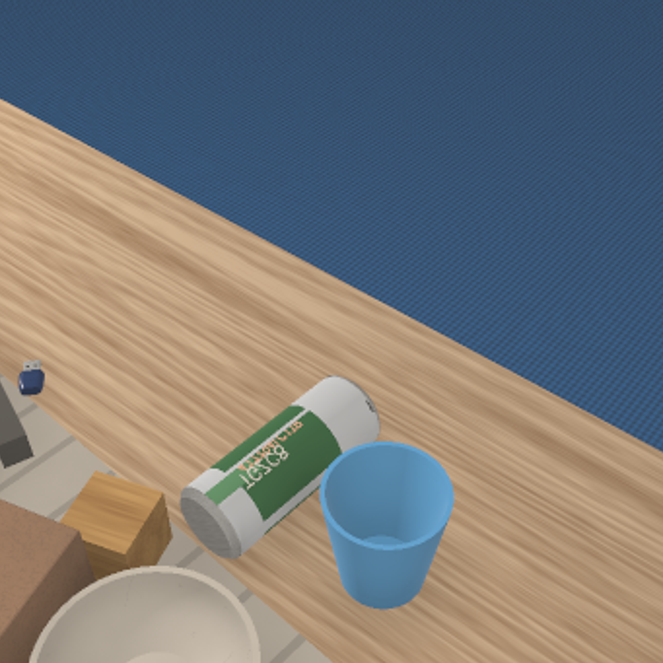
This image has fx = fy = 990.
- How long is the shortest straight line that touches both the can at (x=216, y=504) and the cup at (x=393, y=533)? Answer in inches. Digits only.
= 1.2
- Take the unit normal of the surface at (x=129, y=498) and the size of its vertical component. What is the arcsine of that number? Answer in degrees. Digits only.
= 90
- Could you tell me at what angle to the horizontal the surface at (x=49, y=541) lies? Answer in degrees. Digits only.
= 0
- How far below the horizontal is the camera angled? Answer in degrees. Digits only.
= 44
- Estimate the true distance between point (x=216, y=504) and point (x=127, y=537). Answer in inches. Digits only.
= 2.1
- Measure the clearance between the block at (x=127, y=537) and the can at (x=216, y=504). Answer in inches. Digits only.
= 0.3
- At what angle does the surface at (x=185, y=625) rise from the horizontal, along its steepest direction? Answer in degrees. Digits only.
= 34
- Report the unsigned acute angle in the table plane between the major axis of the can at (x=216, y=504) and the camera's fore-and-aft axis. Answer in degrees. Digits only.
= 43
